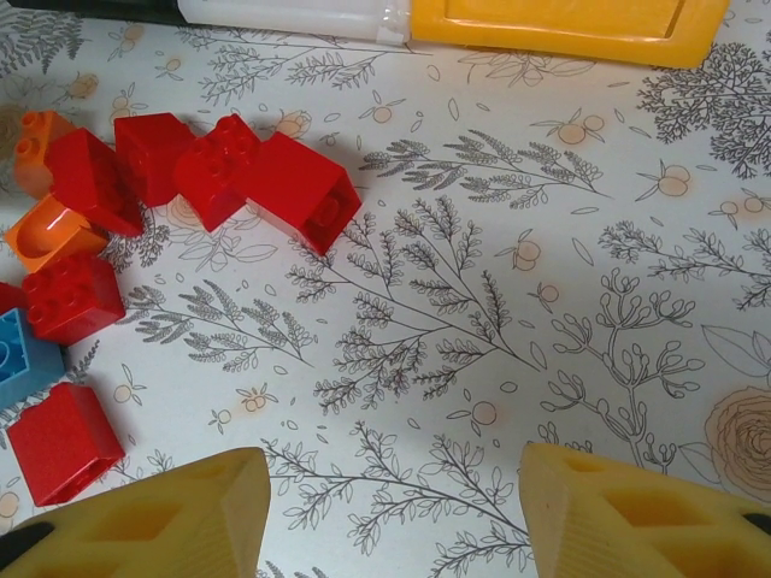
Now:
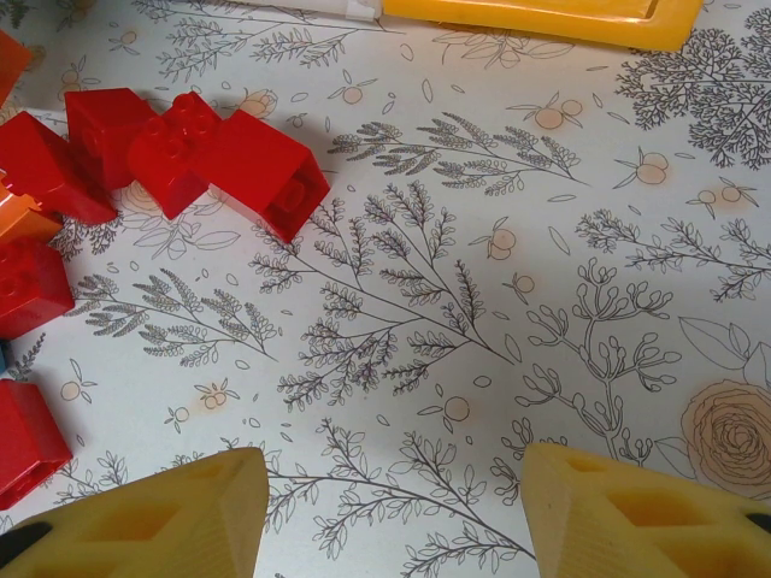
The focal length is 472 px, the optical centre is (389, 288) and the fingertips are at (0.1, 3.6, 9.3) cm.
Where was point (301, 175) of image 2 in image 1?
[335, 191]
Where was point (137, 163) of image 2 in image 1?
[182, 181]
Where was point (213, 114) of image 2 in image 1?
[253, 136]
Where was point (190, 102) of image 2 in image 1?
[232, 124]
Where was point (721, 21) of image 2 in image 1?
[742, 35]
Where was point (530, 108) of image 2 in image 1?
[553, 124]
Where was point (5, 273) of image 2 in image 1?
[65, 285]
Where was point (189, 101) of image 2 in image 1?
[231, 123]
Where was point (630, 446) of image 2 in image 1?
[654, 450]
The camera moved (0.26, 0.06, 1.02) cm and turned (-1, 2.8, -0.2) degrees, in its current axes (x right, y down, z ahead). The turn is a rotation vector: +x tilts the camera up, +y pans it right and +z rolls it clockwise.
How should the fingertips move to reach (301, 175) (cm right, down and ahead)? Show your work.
Same point in image 1: (335, 191)
Lens distortion: small
Without the rotation = (335, 191) rotated by (1, -2.8, 0.2) degrees = (312, 181)
Parallax in x = 312 - 301 = 11 px
Pixels from centre = 312 - 389 = -77 px
Depth = (focal length * move right - pixels from centre * move ahead) / parallax = (472 * 0.26 - (-77) * 1.02) / 11 = (122.72 - (-78.54)) / 11 = 201.26 / 11 = 18.3 cm
Right of the camera = (x - centre x) * depth / focal length = (301 - 389) * 18.3 / 472 = -3.4 cm
Down from the camera = (y - centre y) * depth / focal length = (175 - 288) * 18.3 / 472 = -4.4 cm
Offset = (right, down, depth) - fingertips = (-3.4, -4.4, 18.3) - (0.1, 3.6, 9.3) = (-3.5, -8.0, 9.0) cm
Would closing now pinch that exact spot? no
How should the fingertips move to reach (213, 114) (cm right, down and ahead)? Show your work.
Same point in image 1: (253, 136)
Lens distortion: small
Without the rotation = (253, 136) rotated by (1, -2.8, 0.2) degrees = (227, 124)
Parallax in x = 227 - 213 = 14 px
Pixels from centre = 227 - 389 = -162 px
Depth = (focal length * move right - pixels from centre * move ahead) / parallax = (472 * 0.26 - (-162) * 1.02) / 14 = (122.72 - (-165.24)) / 14 = 287.96 / 14 = 20.6 cm
Right of the camera = (x - centre x) * depth / focal length = (213 - 389) * 20.6 / 472 = -7.7 cm
Down from the camera = (y - centre y) * depth / focal length = (114 - 288) * 20.6 / 472 = -7.6 cm
Offset = (right, down, depth) - fingertips = (-7.7, -7.6, 20.6) - (0.1, 3.6, 9.3) = (-7.8, -11.2, 11.3) cm
Would closing now pinch that exact spot? no
